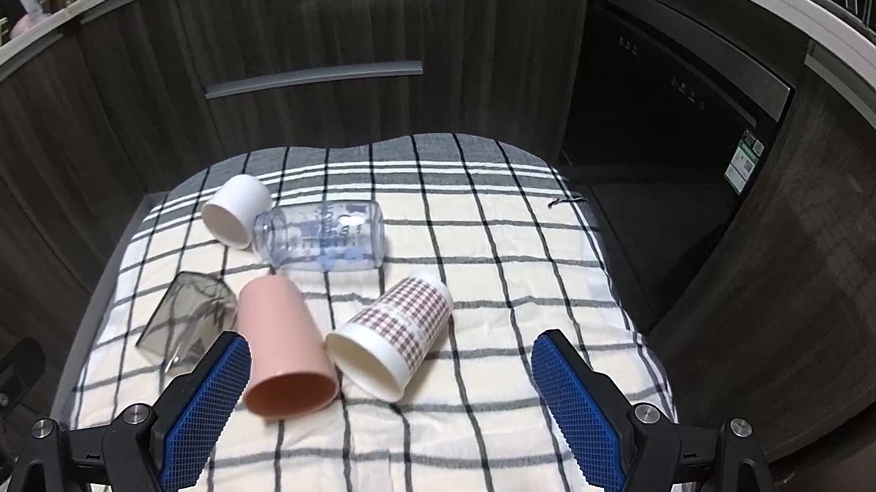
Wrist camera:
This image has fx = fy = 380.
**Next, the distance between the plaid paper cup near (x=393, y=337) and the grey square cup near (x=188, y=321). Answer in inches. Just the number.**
7.3

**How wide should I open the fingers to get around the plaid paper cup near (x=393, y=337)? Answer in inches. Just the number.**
2.4

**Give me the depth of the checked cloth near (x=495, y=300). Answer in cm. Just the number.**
35.0

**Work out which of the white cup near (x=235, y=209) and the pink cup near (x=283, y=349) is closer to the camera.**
pink cup

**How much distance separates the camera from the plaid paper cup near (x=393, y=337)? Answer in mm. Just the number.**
262

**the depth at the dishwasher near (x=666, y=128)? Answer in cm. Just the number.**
52.0

